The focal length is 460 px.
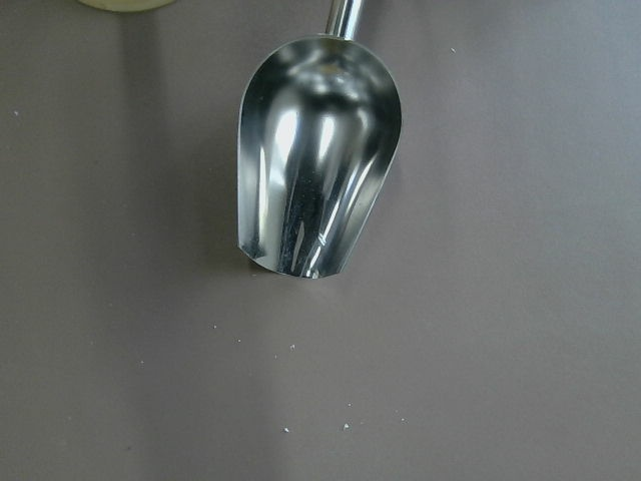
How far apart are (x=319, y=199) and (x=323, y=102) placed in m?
0.060

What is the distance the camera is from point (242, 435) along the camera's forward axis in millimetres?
309

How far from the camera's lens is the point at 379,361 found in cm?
31.0

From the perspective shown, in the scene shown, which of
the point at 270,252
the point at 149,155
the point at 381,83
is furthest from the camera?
the point at 149,155

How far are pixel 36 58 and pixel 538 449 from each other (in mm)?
430

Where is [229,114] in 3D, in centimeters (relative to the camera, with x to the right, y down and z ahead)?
(-6.2, -8.4, 31.5)

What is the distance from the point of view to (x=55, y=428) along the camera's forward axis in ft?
1.015

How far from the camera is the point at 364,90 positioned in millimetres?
279

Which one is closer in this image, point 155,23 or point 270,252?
point 270,252

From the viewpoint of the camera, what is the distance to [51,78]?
316 millimetres

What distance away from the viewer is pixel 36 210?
0.313 m

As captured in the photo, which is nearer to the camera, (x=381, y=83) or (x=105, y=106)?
(x=381, y=83)

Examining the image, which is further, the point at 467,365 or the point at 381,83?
the point at 467,365

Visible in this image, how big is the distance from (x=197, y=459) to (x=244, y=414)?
4.3 cm

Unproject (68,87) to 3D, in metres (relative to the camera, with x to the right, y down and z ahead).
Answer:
(-0.173, -0.103, 0.315)

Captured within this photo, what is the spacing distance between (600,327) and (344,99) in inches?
8.95

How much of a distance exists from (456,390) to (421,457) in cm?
5.0

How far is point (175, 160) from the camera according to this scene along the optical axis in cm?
31.4

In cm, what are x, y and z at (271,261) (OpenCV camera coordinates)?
(-3.2, 1.4, 29.7)

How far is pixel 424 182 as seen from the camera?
31.3 centimetres

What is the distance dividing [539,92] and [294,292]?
214 mm

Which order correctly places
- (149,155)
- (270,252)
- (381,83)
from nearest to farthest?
1. (381,83)
2. (270,252)
3. (149,155)

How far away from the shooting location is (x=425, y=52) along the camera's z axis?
12.43 inches
